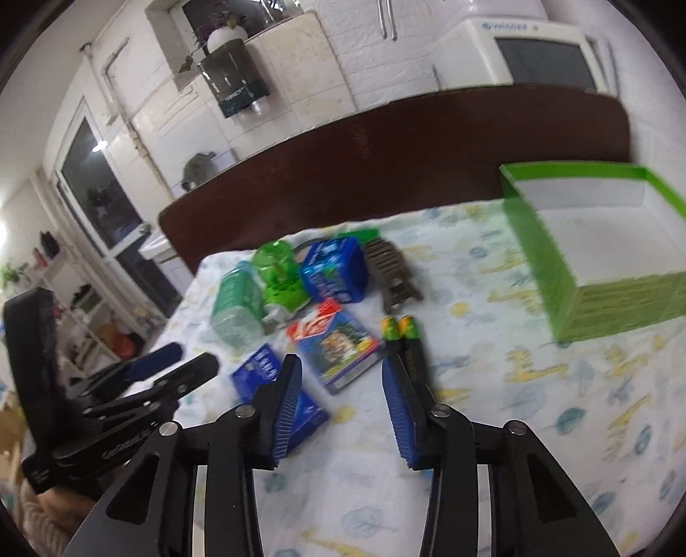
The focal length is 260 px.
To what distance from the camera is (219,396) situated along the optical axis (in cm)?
25.0

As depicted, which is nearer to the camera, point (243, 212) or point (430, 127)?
point (430, 127)

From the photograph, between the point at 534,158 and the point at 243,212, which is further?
the point at 243,212

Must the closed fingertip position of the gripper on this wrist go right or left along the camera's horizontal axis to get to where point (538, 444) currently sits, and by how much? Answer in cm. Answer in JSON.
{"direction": "right", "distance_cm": 5.8}

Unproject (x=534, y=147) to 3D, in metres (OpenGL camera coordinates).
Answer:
(0.236, 0.178, -0.222)

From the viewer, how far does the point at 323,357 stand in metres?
0.216

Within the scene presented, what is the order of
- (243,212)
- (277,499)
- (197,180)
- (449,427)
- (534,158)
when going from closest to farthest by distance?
(449,427) < (277,499) < (534,158) < (243,212) < (197,180)

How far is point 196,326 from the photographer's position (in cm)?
36.7

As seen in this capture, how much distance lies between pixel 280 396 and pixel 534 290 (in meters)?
0.226

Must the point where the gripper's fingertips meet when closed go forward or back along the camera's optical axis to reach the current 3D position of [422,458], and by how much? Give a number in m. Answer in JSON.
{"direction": "back", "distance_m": 0.066}

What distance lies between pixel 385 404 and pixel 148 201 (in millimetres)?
1411

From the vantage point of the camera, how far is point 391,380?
100 millimetres

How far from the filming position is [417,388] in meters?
0.091

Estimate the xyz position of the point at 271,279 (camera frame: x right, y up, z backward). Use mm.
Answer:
(-77, 14, -283)

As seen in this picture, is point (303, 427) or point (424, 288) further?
point (424, 288)

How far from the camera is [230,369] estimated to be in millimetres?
272

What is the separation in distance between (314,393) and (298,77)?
0.847 m

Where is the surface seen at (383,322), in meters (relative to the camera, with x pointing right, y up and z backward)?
(0.039, -0.027, -0.240)

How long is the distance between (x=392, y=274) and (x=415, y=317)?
0.156 feet

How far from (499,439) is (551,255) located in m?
0.156

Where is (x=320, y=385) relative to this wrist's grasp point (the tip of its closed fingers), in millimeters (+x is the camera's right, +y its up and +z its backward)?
(-19, -43, -87)

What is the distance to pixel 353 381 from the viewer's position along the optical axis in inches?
8.17

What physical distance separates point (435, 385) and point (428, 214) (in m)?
0.225

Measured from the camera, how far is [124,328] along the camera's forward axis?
5.546ft

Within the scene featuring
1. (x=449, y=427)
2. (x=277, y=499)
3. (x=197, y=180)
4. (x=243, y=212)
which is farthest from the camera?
(x=197, y=180)

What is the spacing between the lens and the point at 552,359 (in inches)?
5.78

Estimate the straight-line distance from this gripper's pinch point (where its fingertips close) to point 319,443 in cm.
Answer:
9.3
